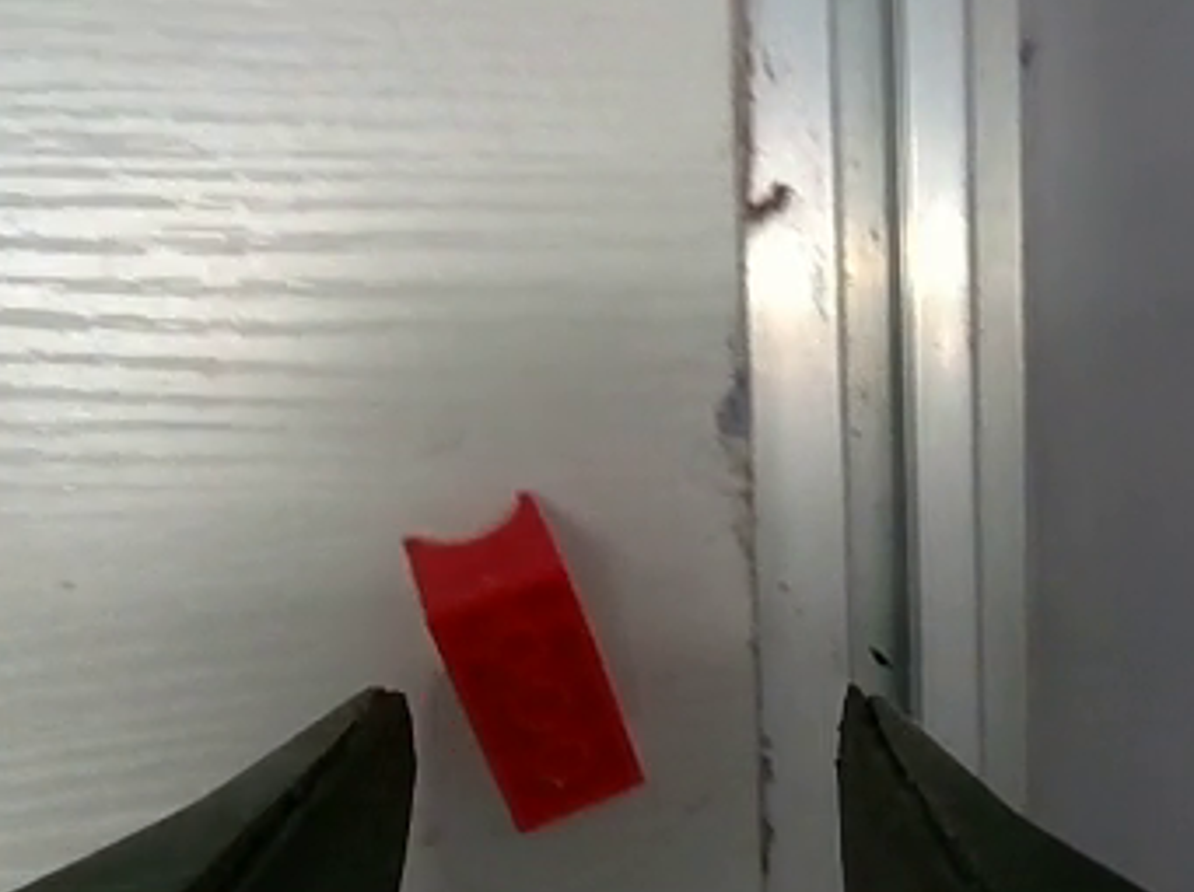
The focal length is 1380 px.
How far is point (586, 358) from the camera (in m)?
0.16
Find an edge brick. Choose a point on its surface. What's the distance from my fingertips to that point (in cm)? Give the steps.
Where the fingertips would meet: pixel (622, 726), depth ≈ 14.9 cm
Edge brick: pixel (523, 659), depth ≈ 15.5 cm
Ahead = object depth - fingertip depth = 15.5 - 14.9 = 0.6 cm
Right of the fingertips ≈ -1.1 cm
Down from the fingertips ≈ -0.7 cm
Distance = √(ahead² + right² + down²) = √(0.6² + (-1.1)² + (-0.7)²) = 1.4 cm
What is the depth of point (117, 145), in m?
0.15
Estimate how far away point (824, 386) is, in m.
0.18
